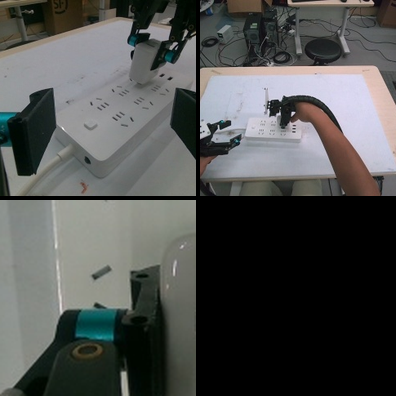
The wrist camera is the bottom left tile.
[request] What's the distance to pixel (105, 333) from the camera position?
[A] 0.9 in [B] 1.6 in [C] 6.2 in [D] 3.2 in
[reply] [D] 3.2 in
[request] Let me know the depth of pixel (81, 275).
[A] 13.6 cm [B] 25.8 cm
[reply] [A] 13.6 cm
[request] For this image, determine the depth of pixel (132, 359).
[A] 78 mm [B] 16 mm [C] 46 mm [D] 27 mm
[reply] [A] 78 mm
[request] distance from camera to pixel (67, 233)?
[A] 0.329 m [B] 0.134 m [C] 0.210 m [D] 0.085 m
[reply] [B] 0.134 m
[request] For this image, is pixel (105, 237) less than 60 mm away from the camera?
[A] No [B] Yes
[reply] [A] No
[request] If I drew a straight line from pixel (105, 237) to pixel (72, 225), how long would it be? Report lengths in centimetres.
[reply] 1.3 cm
